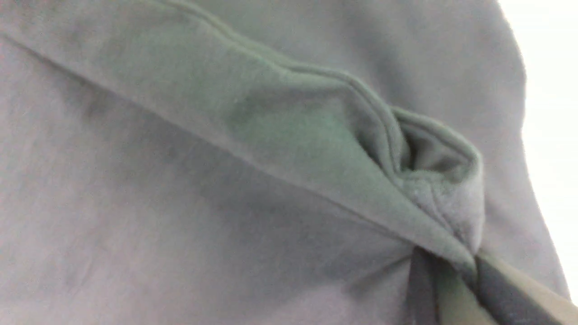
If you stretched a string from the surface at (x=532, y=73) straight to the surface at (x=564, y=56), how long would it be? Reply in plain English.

The distance from the surface at (x=532, y=73) to the surface at (x=564, y=56) is 2.0 centimeters.

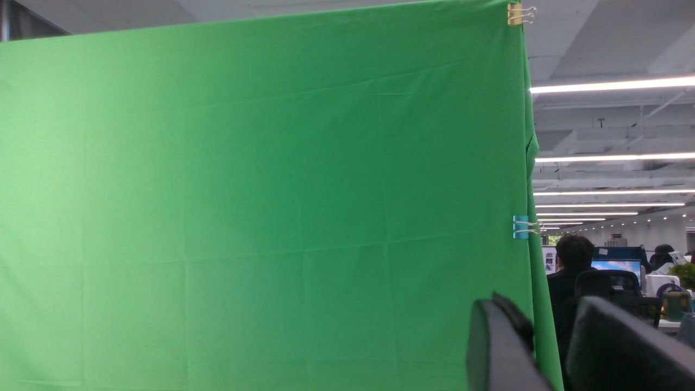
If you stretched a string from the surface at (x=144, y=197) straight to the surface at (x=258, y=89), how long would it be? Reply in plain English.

The distance from the surface at (x=144, y=197) to the surface at (x=258, y=89) is 24.8 centimeters.

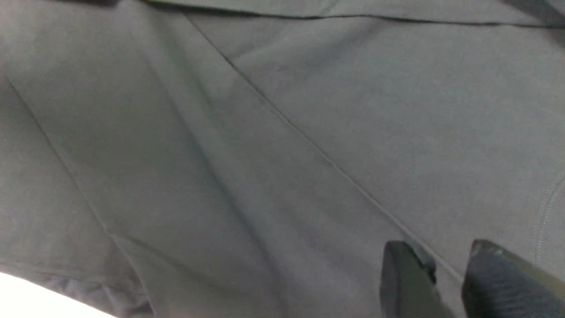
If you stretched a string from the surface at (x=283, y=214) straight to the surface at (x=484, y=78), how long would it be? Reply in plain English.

The distance from the surface at (x=283, y=214) to the surface at (x=484, y=78) is 18.6 centimeters.

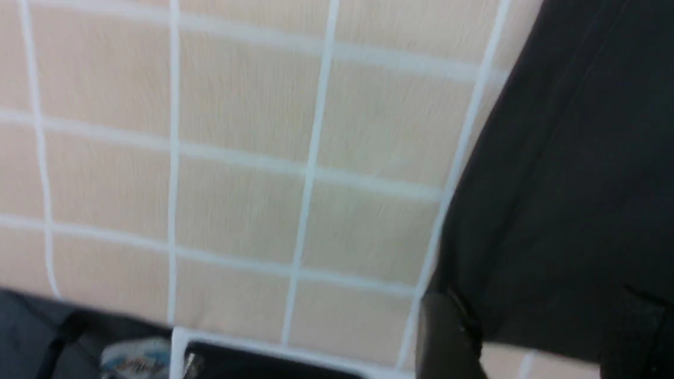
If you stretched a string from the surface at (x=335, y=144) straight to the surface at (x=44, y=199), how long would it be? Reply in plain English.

The distance from the surface at (x=335, y=144) to the surface at (x=44, y=199) is 11.5 centimeters.

